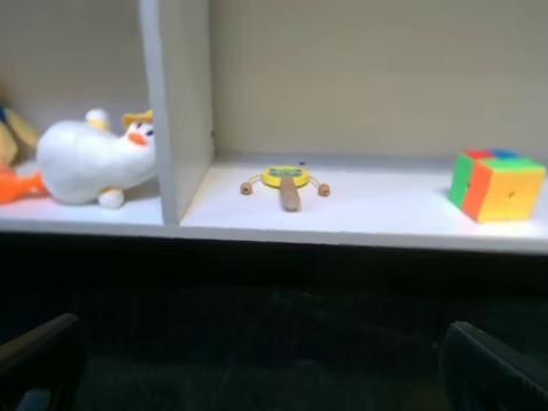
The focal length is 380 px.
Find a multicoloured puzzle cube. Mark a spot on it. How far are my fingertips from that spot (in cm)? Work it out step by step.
Where the fingertips would meet: at (265, 324), depth ~ 9.9 cm
Multicoloured puzzle cube: at (494, 182), depth ~ 31.2 cm
Forward = object depth - fingertip depth = 31.2 - 9.9 = 21.3 cm
Right of the fingertips ~ 19.4 cm
Down from the fingertips ~ -5.3 cm
Distance = sqrt(forward**2 + right**2 + down**2) = sqrt(21.3**2 + 19.4**2 + (-5.3)**2) = 29.3 cm
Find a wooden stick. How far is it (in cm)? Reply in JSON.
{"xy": [287, 186], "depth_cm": 37.2}
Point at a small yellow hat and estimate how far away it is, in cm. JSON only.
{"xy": [137, 118], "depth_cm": 34.0}
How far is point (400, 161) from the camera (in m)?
0.466
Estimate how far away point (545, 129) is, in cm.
45.8
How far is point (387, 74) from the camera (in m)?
0.439
